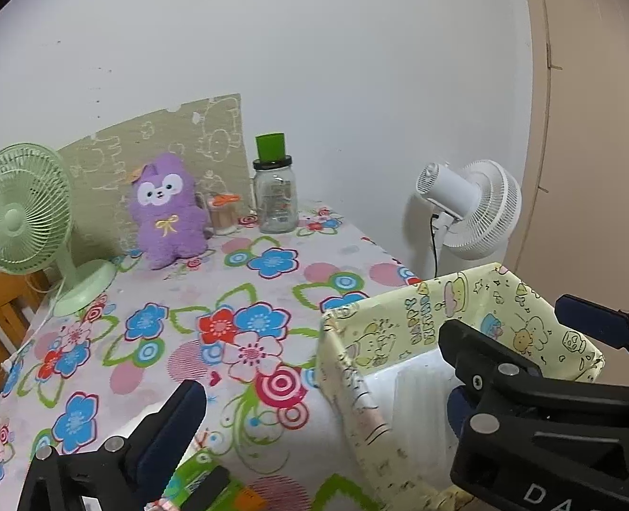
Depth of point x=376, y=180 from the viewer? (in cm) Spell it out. seventy-six centimetres
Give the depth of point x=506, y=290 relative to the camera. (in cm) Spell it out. twenty-four centimetres
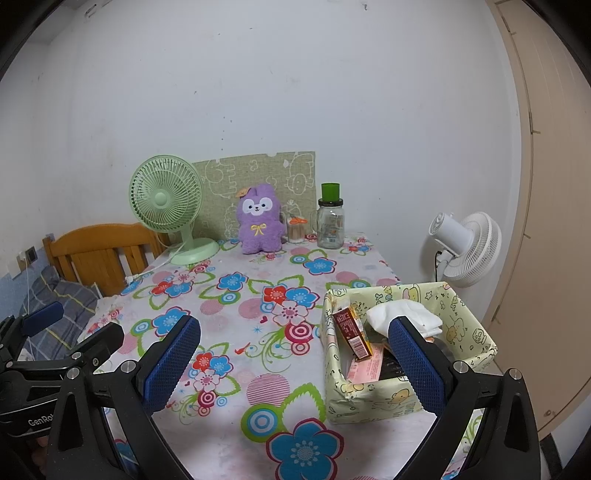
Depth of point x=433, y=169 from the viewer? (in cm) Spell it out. seventy centimetres
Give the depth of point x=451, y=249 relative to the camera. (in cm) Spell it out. sixty-five centimetres
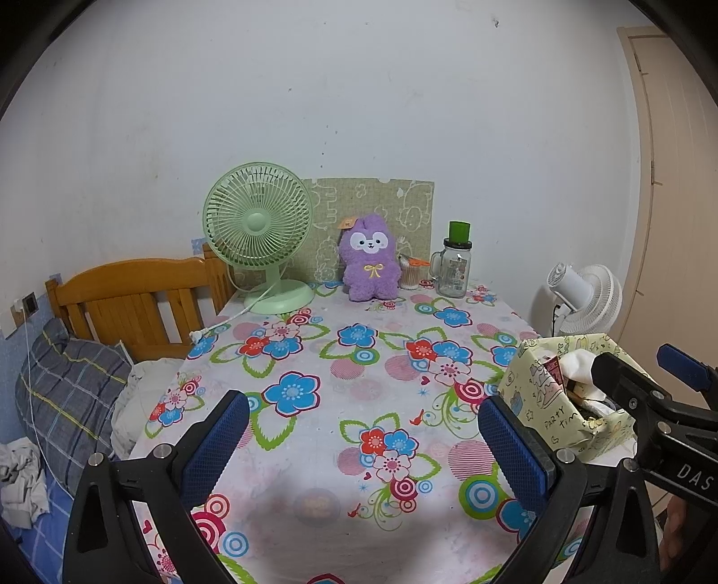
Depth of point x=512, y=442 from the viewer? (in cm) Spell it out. eight centimetres
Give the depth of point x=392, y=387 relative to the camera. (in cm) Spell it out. thirty-nine centimetres
